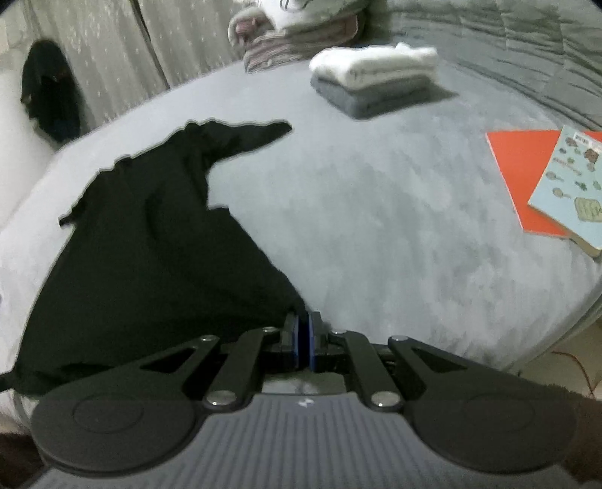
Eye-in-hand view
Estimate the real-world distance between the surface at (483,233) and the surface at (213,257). About 21.2cm.
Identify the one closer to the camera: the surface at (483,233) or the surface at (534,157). The surface at (483,233).
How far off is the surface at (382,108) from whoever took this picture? About 35.5cm.
